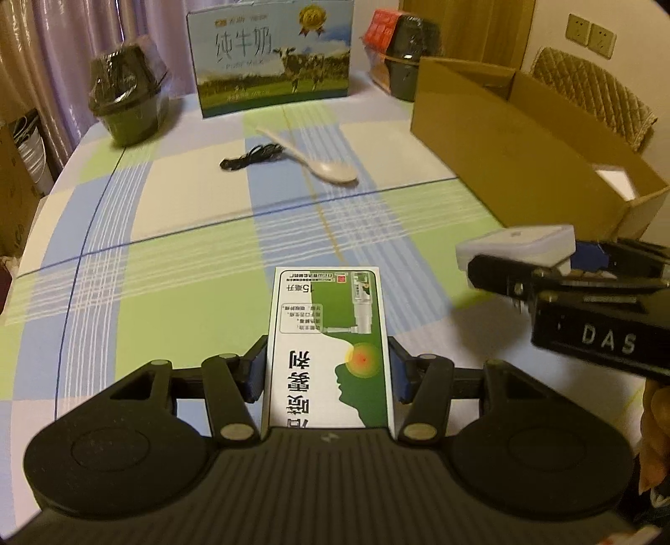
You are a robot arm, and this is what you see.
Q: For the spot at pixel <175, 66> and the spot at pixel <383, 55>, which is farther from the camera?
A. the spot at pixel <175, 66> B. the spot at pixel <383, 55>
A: A.
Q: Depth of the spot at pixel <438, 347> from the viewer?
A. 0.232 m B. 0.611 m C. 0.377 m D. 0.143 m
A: A.
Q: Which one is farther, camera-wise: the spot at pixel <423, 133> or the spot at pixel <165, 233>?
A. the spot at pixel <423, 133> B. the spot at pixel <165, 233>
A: A.
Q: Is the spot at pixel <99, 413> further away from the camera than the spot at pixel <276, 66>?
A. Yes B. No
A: B.
